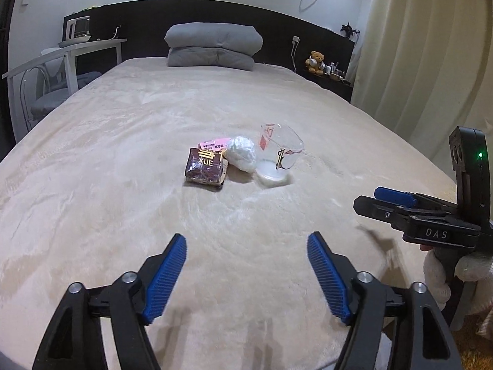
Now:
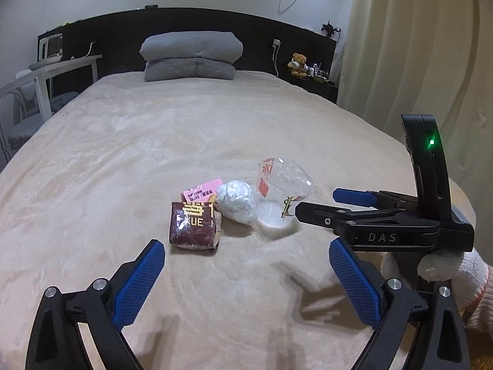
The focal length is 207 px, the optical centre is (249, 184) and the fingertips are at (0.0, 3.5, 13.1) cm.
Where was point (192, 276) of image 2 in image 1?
[199, 202]
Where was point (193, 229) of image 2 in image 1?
[204, 167]
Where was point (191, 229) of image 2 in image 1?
[203, 167]
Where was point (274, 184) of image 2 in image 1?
[271, 139]
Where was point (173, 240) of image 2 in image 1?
[188, 173]
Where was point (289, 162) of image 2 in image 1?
[286, 127]
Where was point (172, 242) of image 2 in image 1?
[187, 175]
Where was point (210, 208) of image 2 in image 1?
[220, 155]
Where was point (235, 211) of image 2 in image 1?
[239, 159]
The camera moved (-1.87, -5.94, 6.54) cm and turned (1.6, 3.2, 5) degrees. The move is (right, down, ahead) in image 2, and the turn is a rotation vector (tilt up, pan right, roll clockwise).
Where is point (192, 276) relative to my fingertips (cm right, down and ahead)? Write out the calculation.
Match in image 1: (199, 202)
Lens distortion: too large to triangulate
Estimated depth ≈ 19.2 cm
Right of the camera ≈ -5.8 cm
Down from the camera ≈ 9.4 cm
Offset = (right, down, depth) - fingertips = (-5.8, 9.4, 19.2) - (0.0, 3.5, 13.1) = (-5.8, 5.9, 6.1) cm
Is that point where the fingertips would close? no
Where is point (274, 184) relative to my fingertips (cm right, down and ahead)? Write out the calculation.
Match in image 1: (271, 139)
Lens distortion: small
With the camera's turn undone = (271, 139) rotated by (-1.6, -3.2, -5) degrees = (256, 144)
Parallax in y = 144 - 184 = -40 px
Pixels from centre = 144 - 184 = -40 px
Depth = (focal length · move down - pixels from centre · move ahead) / parallax = (207 · (-5.94) - (-40) · 6.54) / (-40) = (-1229.58 - (-261.6)) / (-40) = -967.98 / (-40) = 24.2 cm
Right of the camera = (x - centre x) · depth / focal length = (274 - 249) · 24.2 / 207 = 2.9 cm
Down from the camera = (y - centre y) · depth / focal length = (184 - 184) · 24.2 / 207 = 0.0 cm
Offset = (right, down, depth) - fingertips = (2.9, 0.0, 24.2) - (0.0, 3.5, 13.1) = (2.9, -3.5, 11.1) cm
Is that point where the fingertips would close? no
